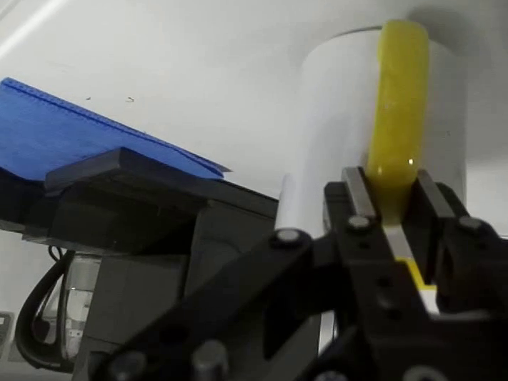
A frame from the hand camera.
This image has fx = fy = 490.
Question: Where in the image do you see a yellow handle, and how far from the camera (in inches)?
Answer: (400, 93), 6 inches

